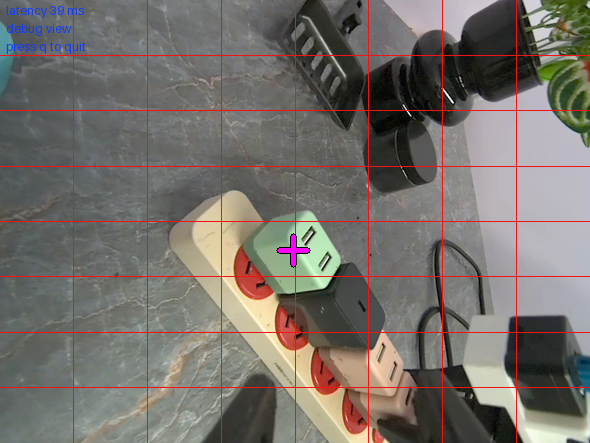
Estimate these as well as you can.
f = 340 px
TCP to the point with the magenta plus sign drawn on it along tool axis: 8.5 cm
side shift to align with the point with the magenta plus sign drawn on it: 2.5 cm left
